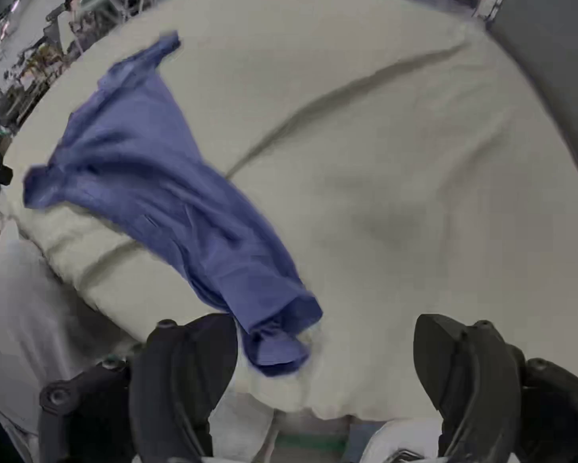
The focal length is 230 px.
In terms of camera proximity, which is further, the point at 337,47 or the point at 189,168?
the point at 337,47

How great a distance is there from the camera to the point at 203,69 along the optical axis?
330mm

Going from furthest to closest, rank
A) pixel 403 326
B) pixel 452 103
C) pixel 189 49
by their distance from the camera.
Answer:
1. pixel 189 49
2. pixel 452 103
3. pixel 403 326

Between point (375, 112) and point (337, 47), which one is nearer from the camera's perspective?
point (375, 112)

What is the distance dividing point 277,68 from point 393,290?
14.82 inches

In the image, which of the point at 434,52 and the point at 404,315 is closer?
the point at 404,315

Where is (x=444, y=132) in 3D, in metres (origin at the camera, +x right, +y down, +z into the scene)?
(0.234, -0.151, 0.265)

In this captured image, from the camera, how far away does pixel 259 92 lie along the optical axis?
29.4 cm

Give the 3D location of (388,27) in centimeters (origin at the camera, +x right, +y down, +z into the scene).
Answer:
(26.3, -58.7, 42.2)

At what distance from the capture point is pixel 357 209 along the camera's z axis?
22.7 cm

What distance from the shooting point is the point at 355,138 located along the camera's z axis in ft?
0.847

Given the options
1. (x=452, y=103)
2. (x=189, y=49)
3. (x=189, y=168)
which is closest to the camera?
(x=189, y=168)

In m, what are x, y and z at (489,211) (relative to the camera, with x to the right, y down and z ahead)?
(0.265, -0.022, 0.219)

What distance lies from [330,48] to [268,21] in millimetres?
239

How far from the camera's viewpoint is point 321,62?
324 millimetres

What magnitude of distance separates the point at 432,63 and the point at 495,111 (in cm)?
18.4

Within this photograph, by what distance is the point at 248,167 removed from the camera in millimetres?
246

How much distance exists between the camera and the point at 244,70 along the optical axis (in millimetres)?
320

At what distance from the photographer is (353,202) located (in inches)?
9.07

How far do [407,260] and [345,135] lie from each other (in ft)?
0.554

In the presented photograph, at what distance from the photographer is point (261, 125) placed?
0.268 meters

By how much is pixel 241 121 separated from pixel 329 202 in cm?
16.3

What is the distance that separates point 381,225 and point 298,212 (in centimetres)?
8.8
